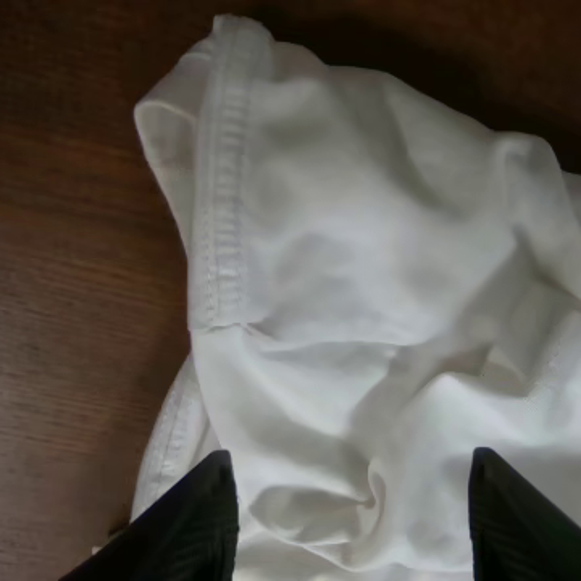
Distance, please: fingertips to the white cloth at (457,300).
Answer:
About 2.6 in.
